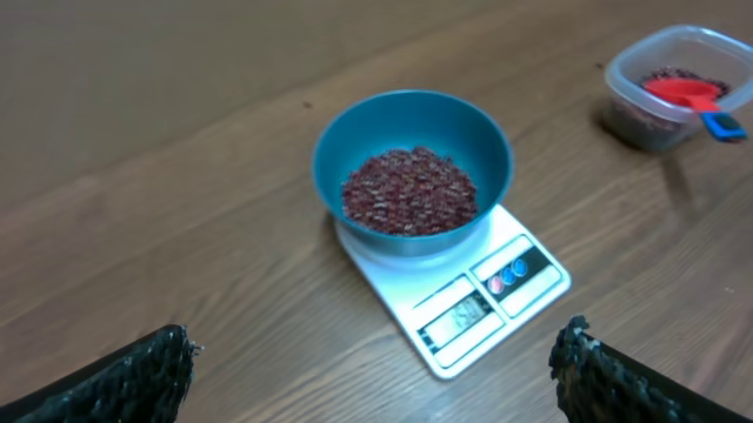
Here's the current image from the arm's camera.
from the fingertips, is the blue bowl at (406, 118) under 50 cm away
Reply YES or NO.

YES

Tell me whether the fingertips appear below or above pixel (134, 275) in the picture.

Below

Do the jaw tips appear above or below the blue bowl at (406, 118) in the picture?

Below

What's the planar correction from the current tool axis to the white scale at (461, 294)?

Right 7.4 cm, down 14.0 cm

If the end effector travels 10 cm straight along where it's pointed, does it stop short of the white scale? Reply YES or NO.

YES

